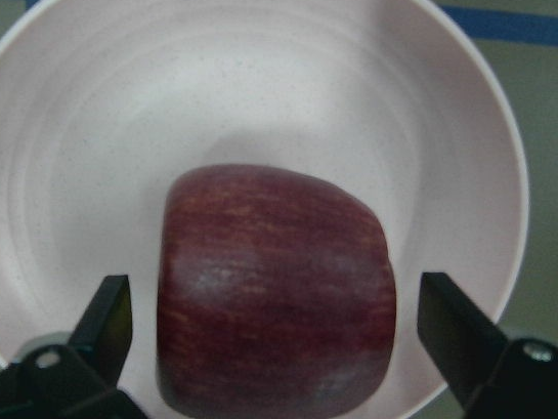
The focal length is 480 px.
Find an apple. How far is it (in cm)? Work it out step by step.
Pixel: (276, 293)
Opposite edges: (159, 291), (394, 291)
Apparent size = 394 - 159 = 235 px
Physical size ≈ 5.9 cm
Depth = focal length · physical size / apparent size = 480 · 5.9 / 235 = 12.1 cm
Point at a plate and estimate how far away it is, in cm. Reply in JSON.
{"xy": [197, 50], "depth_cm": 16.4}
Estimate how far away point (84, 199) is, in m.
0.182
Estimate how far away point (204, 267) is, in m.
0.113
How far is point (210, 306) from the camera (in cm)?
11.1
